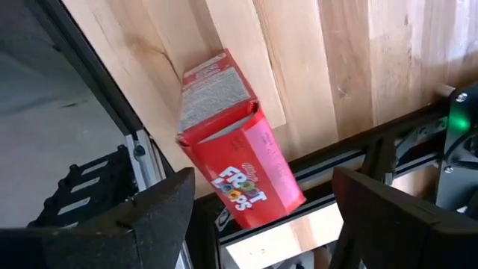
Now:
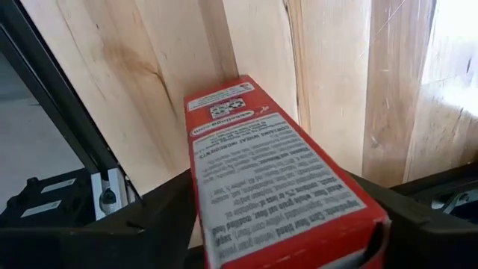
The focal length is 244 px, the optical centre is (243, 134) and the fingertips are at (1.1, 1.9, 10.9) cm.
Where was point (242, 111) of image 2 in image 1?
[213, 70]
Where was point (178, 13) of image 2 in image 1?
[173, 6]
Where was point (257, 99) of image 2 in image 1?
[225, 62]
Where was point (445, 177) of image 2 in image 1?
[407, 117]
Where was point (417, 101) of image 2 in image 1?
[369, 53]
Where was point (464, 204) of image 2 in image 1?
[425, 136]
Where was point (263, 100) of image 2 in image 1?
[228, 61]
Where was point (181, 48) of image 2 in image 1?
[178, 32]
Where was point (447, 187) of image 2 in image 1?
[407, 123]
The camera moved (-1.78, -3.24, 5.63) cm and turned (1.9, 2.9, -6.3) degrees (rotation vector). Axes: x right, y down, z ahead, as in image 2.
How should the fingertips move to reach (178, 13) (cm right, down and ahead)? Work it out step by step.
Match in image 1: (173, 6)
Lens distortion: small
Corrected for the turn = (173, 6) rotated by (-1.9, -2.9, 6.3) degrees = (175, 7)
Disparity in y = 7 - 13 = -6 px, too small to triangulate
Estimated depth ≈ 13.0 cm
Right of the camera ≈ -3.5 cm
Down from the camera ≈ -6.6 cm
From the fingertips = (right, down, depth) - fingertips = (-3.5, -6.6, 13.0) - (1.1, 1.9, 10.9) = (-4.6, -8.5, 2.1) cm
Between the fingers? no
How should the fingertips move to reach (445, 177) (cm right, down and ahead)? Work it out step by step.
Match in image 1: (407, 117)
Lens distortion: small
Corrected for the turn = (407, 117) rotated by (-1.9, -2.9, 6.3) degrees = (390, 142)
Disparity in x = 390 - 445 = -55 px
Pixels from centre = 390 - 243 = 147 px
Depth = (focal length × move right - pixels from centre × move ahead) / disparity = (244 × (-1.78) - 147 × 5.63) / (-55) = (-434.32 - 827.61) / (-55) = -1261.93 / (-55) = 22.9 cm
Right of the camera ≈ 19.3 cm
Down from the camera ≈ 4.1 cm
From the fingertips = (right, down, depth) - fingertips = (19.3, 4.1, 22.9) - (1.1, 1.9, 10.9) = (18.2, 2.2, 12.0) cm
Between the fingers? no
